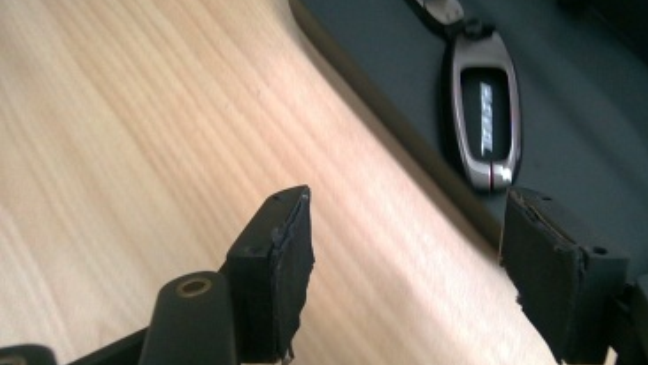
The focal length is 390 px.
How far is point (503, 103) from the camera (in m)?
0.20
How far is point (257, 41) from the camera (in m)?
0.22
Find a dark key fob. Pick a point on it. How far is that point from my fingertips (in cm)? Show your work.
Where the fingertips would meet: pixel (405, 215), depth ≈ 11.2 cm
Dark key fob: pixel (480, 91), depth ≈ 20.1 cm
Ahead = object depth − fingertip depth = 20.1 − 11.2 = 8.9 cm
Right of the fingertips ≈ 4.7 cm
Down from the fingertips ≈ -6.0 cm
Distance = √(ahead² + right² + down²) = √(8.9² + 4.7² + (-6.0)²) = 11.7 cm
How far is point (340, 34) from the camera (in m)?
0.22
